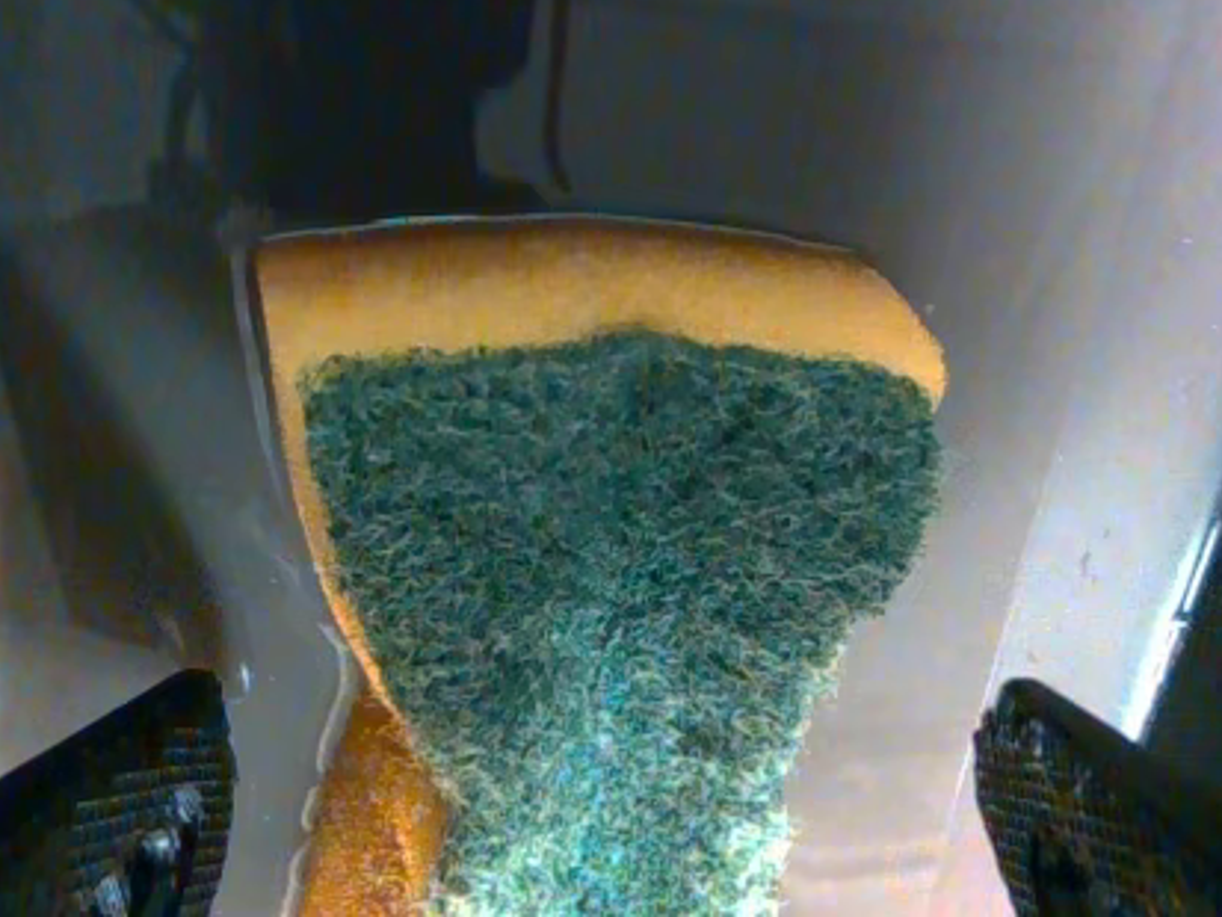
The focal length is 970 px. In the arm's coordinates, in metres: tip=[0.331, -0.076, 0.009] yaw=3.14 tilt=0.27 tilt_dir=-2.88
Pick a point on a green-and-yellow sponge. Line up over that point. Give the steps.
Green-and-yellow sponge: pixel (616, 563)
Spot straight below the gripper: (601, 726)
Offset right in the image ≈ 0.000 m
Offset up in the image ≈ 0.022 m
Image right, in the arm's axes = (cos(yaw), sin(yaw)) = (cos(3.14), sin(3.14)) = (-1.000, 0.002)
Image up, in the arm's axes = (-sin(yaw), cos(yaw)) = (-0.002, -1.000)
Move = offset right × image right + offset up × image up = 0.000 × (-1.000, 0.002) + 0.022 × (-0.002, -1.000) = (0.000, -0.022) m
Target = tip + move = (0.331, -0.076) + (0.000, -0.022) = (0.331, -0.098) m
Distance to move = √(0.000² + (-0.022)²) = 0.022 m
Lined up before moving (within 0.02 m)? 0.022 ≥ 0.02, so no
